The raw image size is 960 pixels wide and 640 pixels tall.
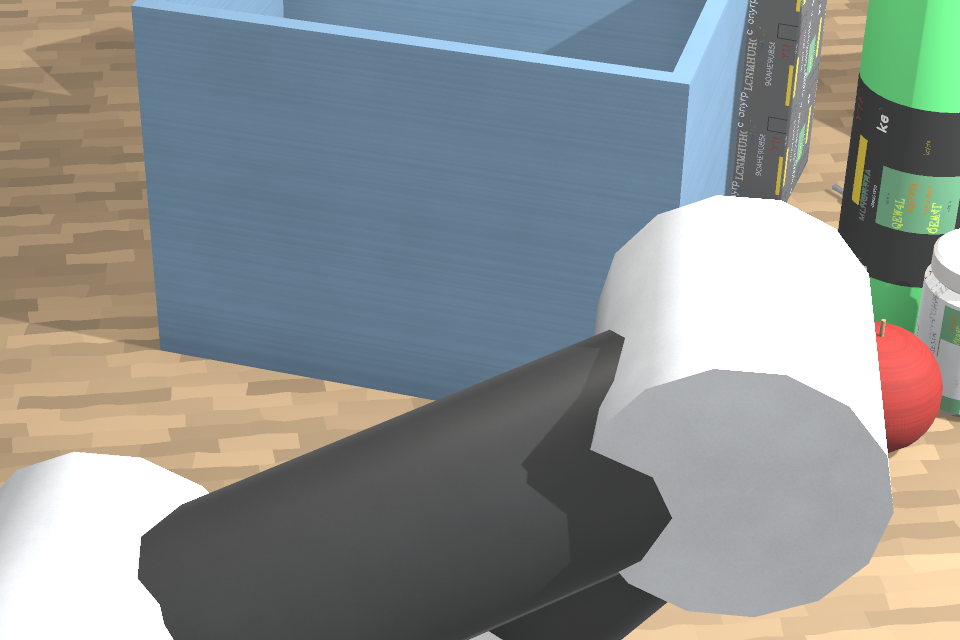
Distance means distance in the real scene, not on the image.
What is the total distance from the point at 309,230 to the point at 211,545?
44.8cm

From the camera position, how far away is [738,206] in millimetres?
755

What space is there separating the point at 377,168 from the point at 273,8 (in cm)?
21.4

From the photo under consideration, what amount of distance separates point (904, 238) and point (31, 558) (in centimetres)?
64.6

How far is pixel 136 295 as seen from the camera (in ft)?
4.023

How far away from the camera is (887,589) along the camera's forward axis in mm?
1008

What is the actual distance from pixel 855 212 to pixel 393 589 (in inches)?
22.94

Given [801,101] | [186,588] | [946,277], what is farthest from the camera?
[801,101]

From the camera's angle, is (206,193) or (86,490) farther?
(206,193)

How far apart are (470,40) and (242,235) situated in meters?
0.209

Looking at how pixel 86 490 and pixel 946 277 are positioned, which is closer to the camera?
pixel 86 490

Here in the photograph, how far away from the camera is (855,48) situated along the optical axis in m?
1.538

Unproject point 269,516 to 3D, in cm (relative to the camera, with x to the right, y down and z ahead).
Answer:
(-7.1, 6.6, 67.6)

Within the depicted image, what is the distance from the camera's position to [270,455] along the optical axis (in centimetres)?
109.3

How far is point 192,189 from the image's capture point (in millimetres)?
1108

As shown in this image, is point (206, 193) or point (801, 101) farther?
point (801, 101)

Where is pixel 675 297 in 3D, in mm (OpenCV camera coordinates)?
(70, -8, 712)

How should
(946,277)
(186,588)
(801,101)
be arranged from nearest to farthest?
(186,588), (946,277), (801,101)

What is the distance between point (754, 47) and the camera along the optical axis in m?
1.251

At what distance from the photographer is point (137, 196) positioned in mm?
1328

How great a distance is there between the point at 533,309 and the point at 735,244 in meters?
0.361

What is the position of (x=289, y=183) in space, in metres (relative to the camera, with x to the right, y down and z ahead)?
(-0.104, -0.074, 1.088)

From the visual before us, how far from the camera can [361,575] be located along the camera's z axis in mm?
670
